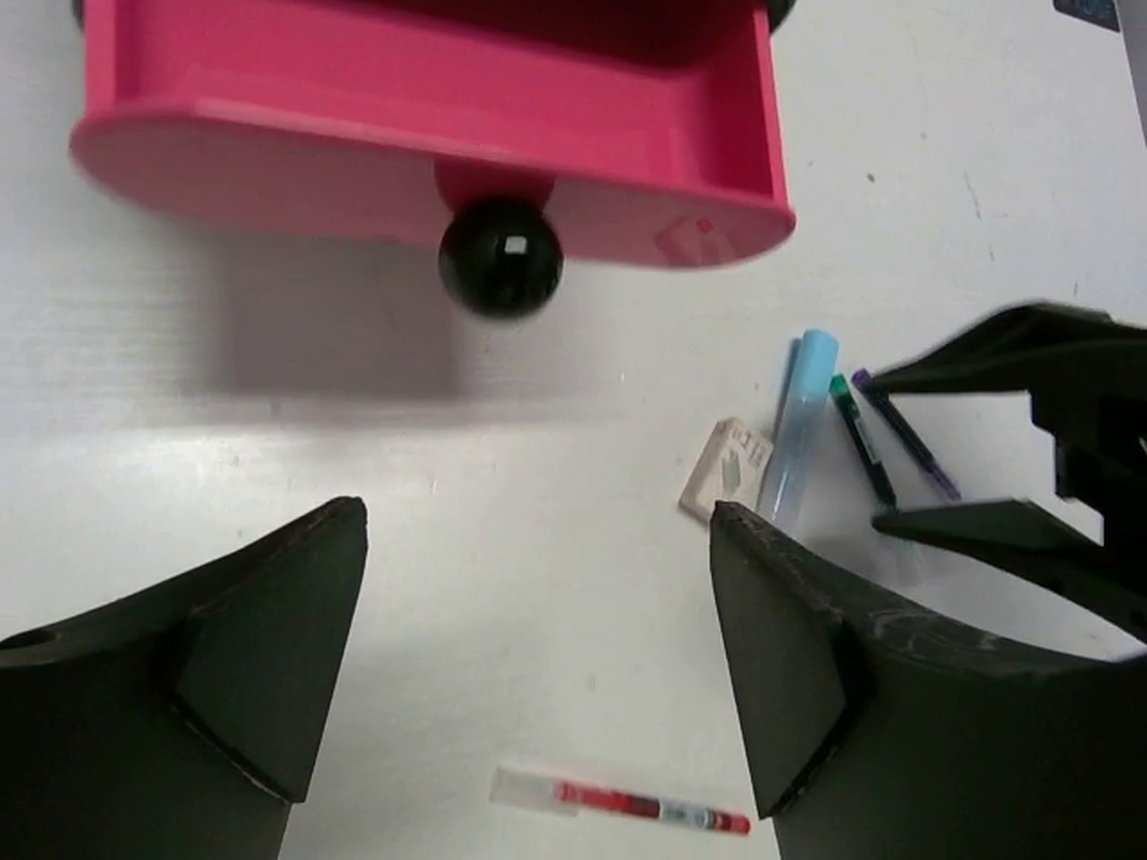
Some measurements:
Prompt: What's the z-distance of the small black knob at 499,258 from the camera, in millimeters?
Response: 166

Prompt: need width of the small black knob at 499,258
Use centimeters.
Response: 3.0

